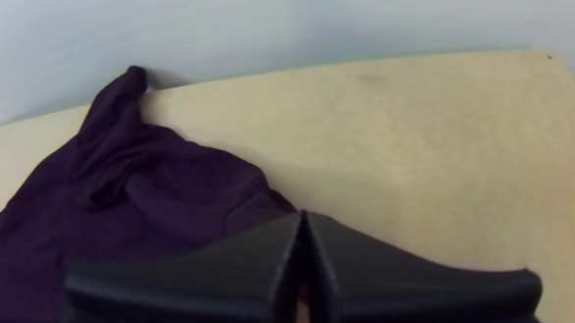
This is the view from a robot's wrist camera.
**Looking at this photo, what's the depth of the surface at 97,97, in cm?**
45.3cm.

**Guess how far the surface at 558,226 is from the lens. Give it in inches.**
It's about 9.8in away.

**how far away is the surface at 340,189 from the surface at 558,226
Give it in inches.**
Just about 9.1in.

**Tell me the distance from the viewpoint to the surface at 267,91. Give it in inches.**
About 17.4in from the camera.

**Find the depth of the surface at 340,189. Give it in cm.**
It's 33.3cm away.

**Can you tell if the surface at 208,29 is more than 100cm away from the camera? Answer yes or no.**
no

